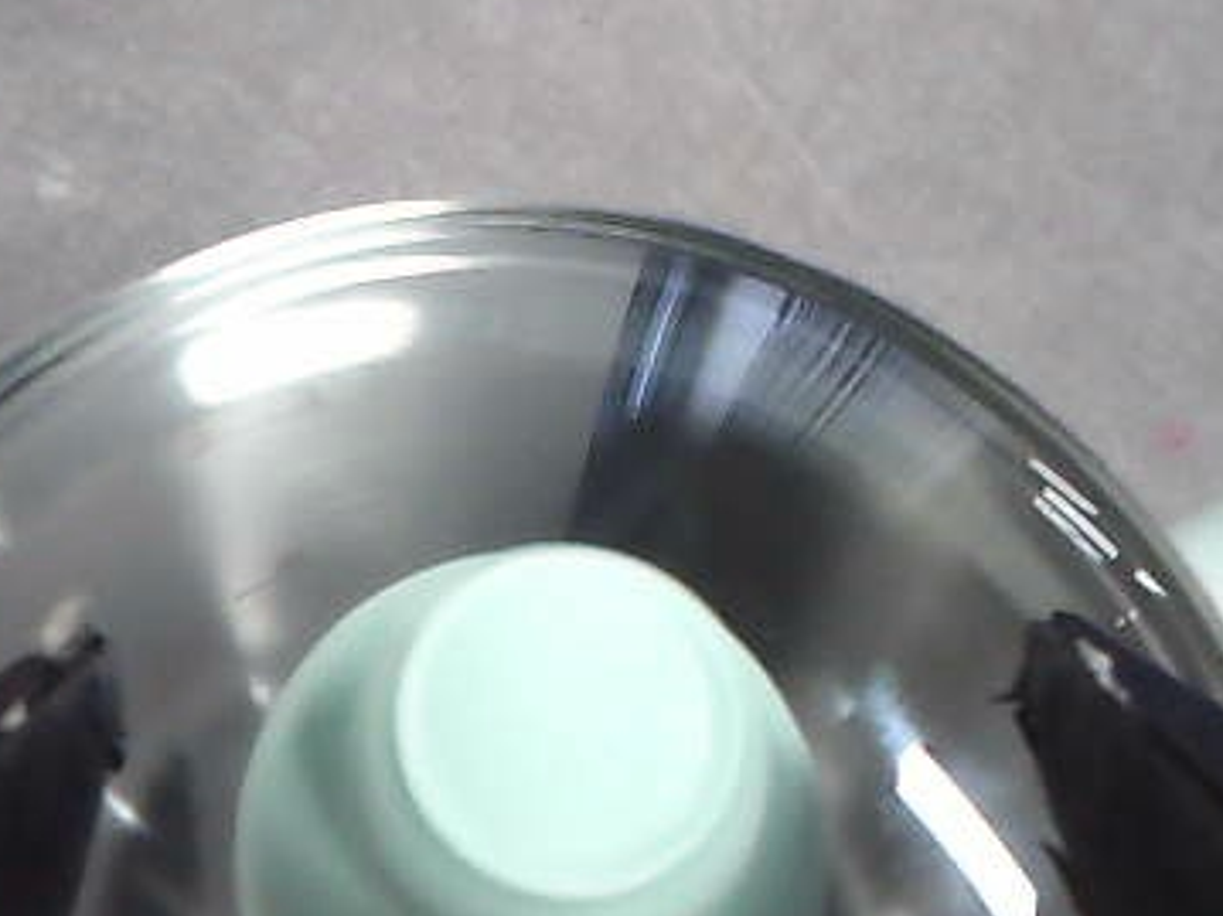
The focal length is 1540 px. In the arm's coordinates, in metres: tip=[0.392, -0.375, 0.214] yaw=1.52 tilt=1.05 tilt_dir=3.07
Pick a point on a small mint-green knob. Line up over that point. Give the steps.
Small mint-green knob: at (546, 812)
Going straight down, the gripper lands at: (586, 669)
Offset right in the picture ≈ -0.003 m
Offset up in the picture ≈ -0.013 m
Picture right, in the arm's axes = (cos(yaw), sin(yaw)) = (cos(1.52), sin(1.52)) = (0.051, 0.999)
Picture up, in the arm's axes = (-sin(yaw), cos(yaw)) = (-0.999, 0.051)
Move = offset right × picture right + offset up × picture up = -0.003 × (0.051, 0.999) + (-0.013) × (-0.999, 0.051) = (0.013, -0.004) m
New position = tip + move = (0.392, -0.375) + (0.013, -0.004) = (0.405, -0.379) m
Distance to move = √(0.013² + (-0.004)²) = 0.014 m
Already lined up (within 0.02 m)? 0.014 < 0.02, so yes
